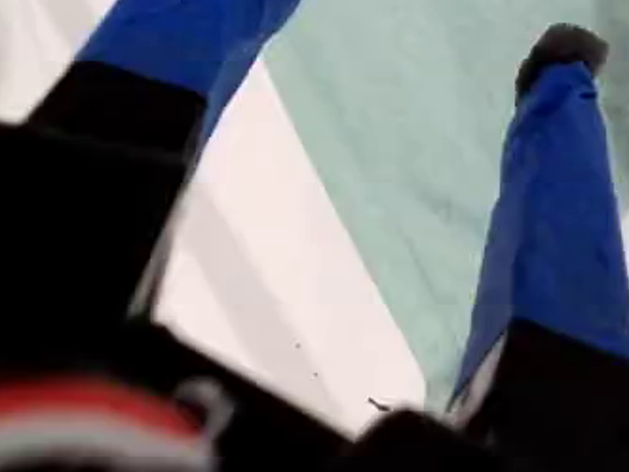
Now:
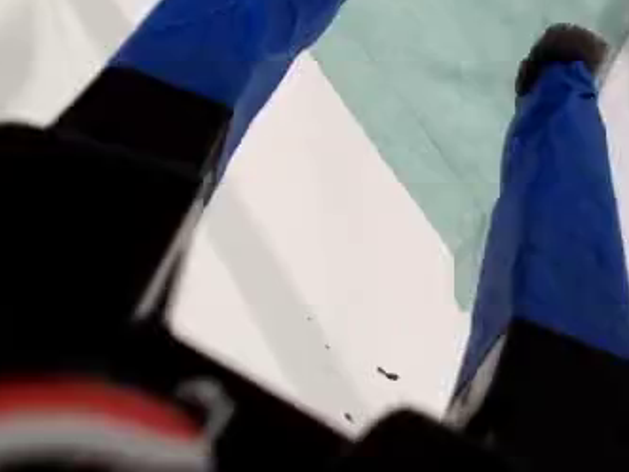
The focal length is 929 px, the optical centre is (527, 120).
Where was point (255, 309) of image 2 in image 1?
[241, 327]
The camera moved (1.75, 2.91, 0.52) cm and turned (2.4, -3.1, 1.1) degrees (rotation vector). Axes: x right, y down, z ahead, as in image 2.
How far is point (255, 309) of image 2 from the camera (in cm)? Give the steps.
Match in image 1: (241, 327)
Lens distortion: small
With the camera's turn undone = (241, 327) rotated by (-2.4, 3.1, -1.1) degrees = (297, 370)
Parallax in y = 370 − 309 = 61 px
Pixels from centre = 370 − 120 = 250 px
Depth = (focal length × move down − pixels from centre × move ahead) / parallax = (929 × 2.91 − 250 × 0.52) / 61 = (2703.39 − 130) / 61 = 2573.39 / 61 = 42.2 cm
